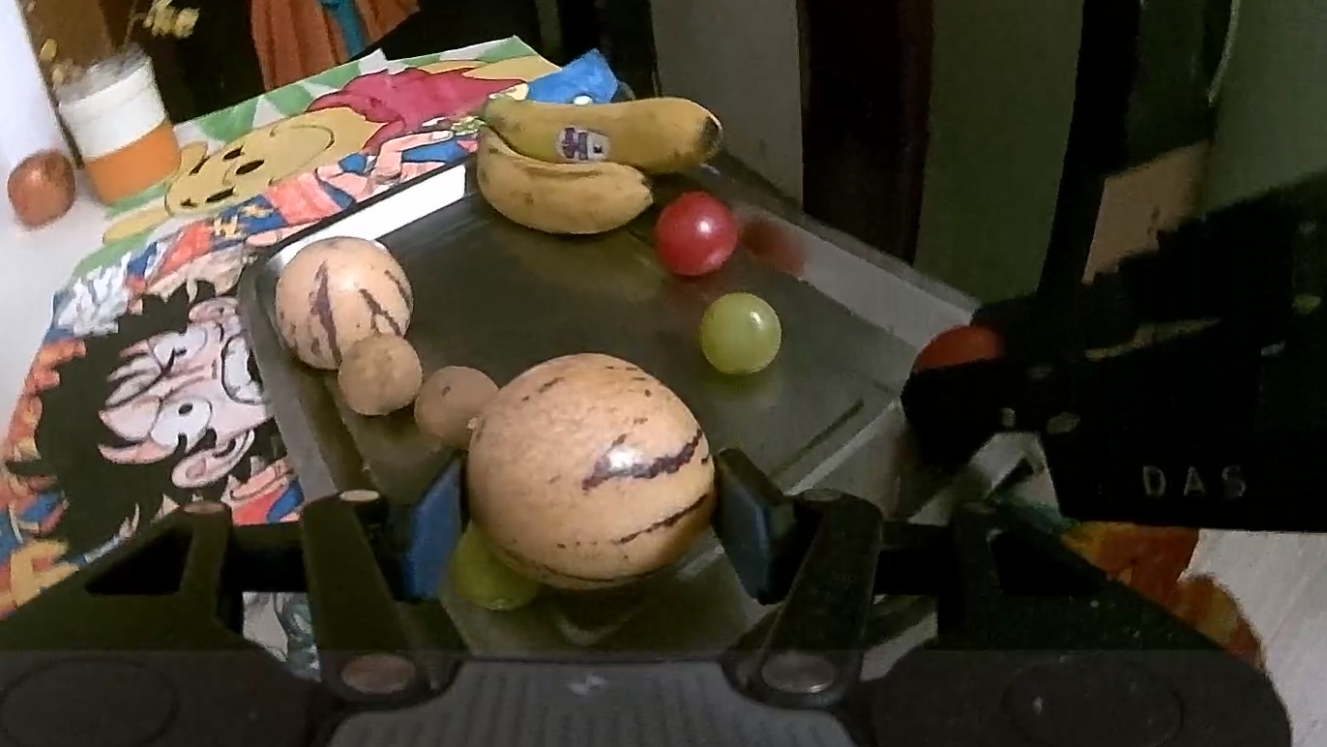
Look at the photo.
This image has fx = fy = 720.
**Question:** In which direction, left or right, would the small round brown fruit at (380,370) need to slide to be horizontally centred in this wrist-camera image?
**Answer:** right

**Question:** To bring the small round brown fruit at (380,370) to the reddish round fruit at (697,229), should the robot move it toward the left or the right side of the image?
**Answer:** right

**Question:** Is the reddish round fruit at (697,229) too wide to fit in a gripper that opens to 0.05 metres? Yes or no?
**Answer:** no

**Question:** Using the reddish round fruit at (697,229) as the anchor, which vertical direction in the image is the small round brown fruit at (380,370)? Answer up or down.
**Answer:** down

